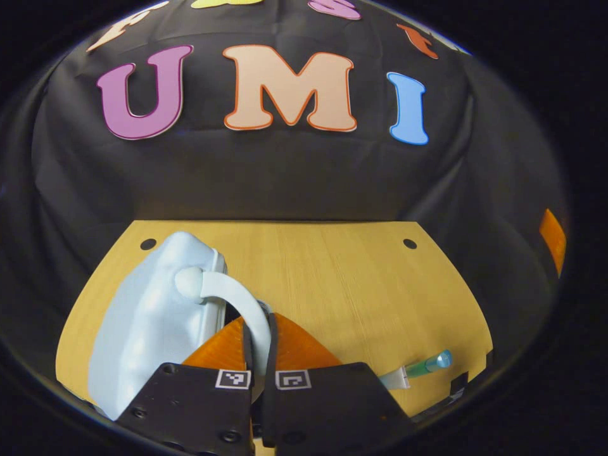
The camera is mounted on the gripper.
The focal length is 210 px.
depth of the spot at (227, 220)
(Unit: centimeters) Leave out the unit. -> 62.7
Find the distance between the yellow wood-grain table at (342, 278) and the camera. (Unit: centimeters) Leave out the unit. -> 48.6
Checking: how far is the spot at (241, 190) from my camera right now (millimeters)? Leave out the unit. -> 555
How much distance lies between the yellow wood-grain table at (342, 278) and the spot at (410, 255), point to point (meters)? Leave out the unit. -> 0.272
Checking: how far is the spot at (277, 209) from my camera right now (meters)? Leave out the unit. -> 0.628
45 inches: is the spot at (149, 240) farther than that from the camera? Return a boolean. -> false
